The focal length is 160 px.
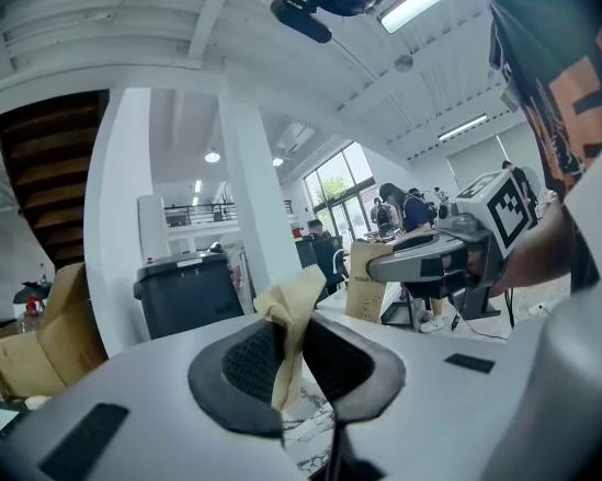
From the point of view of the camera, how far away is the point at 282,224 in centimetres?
91.7

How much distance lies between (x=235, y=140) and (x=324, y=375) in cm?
108.7

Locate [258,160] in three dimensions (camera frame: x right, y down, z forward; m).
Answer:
(-0.253, -0.477, 0.899)

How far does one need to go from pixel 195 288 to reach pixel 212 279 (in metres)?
0.109

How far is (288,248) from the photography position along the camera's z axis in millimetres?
914

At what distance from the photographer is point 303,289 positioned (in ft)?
0.320

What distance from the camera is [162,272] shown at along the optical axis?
66.5 cm

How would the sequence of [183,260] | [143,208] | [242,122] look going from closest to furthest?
1. [183,260]
2. [242,122]
3. [143,208]

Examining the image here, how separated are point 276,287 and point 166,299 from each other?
918mm

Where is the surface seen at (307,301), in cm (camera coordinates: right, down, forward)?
(0.4, 3.6, 9.5)

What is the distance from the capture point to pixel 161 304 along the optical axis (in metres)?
0.651

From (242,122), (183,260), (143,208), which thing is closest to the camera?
(183,260)

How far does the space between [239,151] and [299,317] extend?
3.231ft

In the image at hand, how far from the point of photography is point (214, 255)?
0.881m

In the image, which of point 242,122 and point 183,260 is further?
point 242,122

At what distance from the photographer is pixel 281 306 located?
0.296 feet

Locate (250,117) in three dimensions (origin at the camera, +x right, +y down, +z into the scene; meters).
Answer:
(-0.338, -0.833, 0.923)

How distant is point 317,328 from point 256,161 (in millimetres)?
988

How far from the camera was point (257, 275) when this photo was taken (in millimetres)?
930

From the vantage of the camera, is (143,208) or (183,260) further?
(143,208)

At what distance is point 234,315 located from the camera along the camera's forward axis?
0.919 meters
